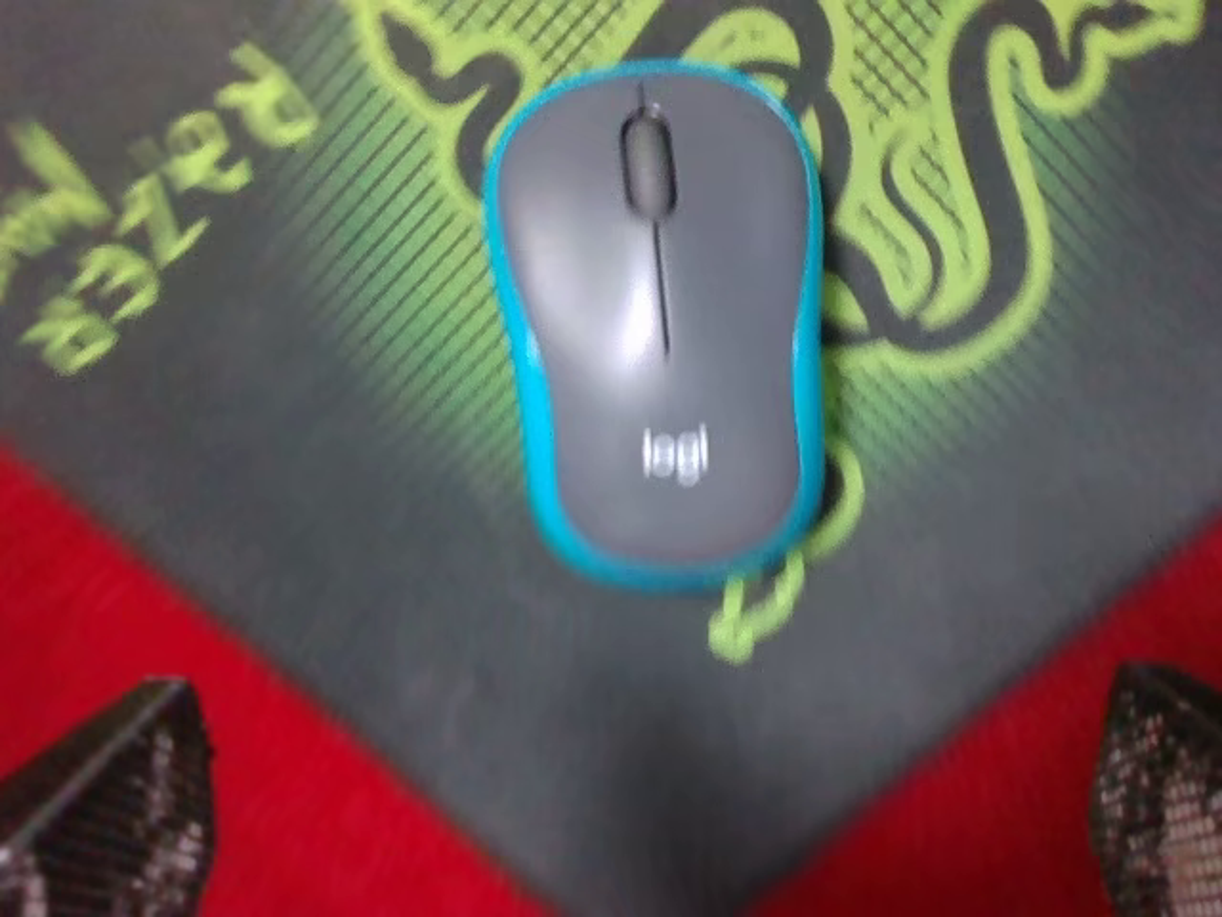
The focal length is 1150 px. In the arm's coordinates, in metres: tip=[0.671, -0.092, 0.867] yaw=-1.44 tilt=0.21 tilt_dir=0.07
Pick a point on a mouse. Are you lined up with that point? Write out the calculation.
Mouse: pixel (655, 205)
Where the gripper would land: (625, 548)
Error right in the picture ≈ 0.005 m
Error up in the picture ≈ 0.060 m
Picture right, in the arm's axes = (cos(yaw), sin(yaw)) = (cos(-1.44), sin(-1.44)) = (0.130, -0.991)
Picture up, in the arm's axes = (-sin(yaw), cos(yaw)) = (0.991, 0.130)
Move = error right · picture right + error up · picture up = 0.005 · (0.130, -0.991) + 0.060 · (0.991, 0.130) = (0.060, 0.003) m
Goal = tip + move = (0.671, -0.092) + (0.060, 0.003) = (0.731, -0.089) m
Distance to move = √(0.060² + 0.003²) = 0.060 m
Lined up (within 0.02 m)? 0.060 ≥ 0.02, so no
